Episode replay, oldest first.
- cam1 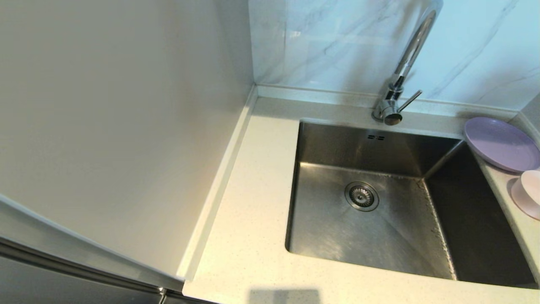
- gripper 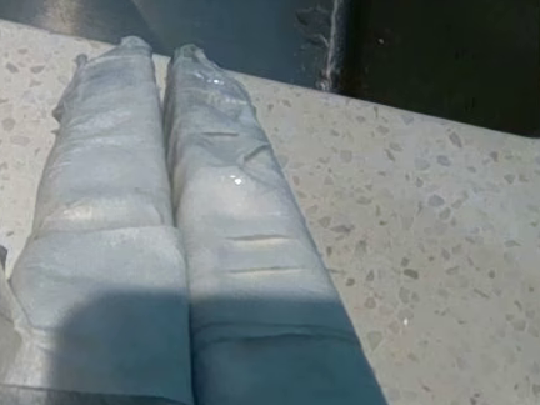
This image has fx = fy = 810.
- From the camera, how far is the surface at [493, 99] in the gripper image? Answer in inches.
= 13.2
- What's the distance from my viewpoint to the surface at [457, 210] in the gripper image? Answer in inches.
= 10.3
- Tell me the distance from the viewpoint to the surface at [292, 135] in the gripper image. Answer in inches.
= 10.1
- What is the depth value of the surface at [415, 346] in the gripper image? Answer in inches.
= 9.5
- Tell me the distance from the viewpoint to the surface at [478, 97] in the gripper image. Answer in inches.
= 13.8
